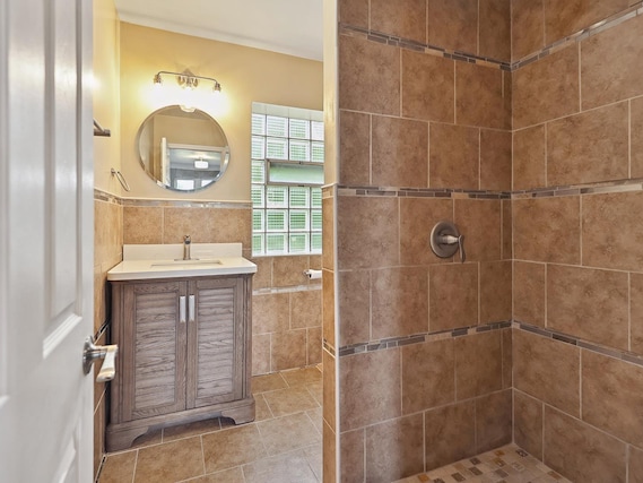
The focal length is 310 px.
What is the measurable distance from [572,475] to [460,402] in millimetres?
487

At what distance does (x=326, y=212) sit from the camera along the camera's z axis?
4.16 feet

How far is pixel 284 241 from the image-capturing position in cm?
285

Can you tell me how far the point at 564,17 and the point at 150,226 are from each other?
2.60 m

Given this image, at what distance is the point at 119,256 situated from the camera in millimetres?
2067

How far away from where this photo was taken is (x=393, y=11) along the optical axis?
1284 mm

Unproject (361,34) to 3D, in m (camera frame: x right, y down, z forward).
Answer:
(0.15, -0.82, 1.22)

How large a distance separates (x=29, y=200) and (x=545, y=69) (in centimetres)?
186

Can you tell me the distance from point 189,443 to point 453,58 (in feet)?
7.95

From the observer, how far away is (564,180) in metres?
1.35

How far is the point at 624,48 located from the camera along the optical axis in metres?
1.16

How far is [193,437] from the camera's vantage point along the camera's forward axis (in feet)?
5.88

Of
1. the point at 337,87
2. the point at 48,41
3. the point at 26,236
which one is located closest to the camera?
the point at 26,236

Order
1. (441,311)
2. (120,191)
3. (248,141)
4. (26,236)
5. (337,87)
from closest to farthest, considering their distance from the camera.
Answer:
(26,236)
(337,87)
(441,311)
(120,191)
(248,141)

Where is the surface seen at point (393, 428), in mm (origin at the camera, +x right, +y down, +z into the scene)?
(300, 783, 1302)

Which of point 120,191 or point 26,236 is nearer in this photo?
point 26,236

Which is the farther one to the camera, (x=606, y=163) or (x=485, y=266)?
(x=485, y=266)

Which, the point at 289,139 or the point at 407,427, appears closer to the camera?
the point at 407,427

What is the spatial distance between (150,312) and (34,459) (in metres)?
1.43

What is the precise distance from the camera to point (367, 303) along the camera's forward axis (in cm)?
126

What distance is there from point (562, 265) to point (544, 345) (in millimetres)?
375

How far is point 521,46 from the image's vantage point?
1.50 m

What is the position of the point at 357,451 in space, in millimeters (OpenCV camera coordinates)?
(142, 845, 1242)
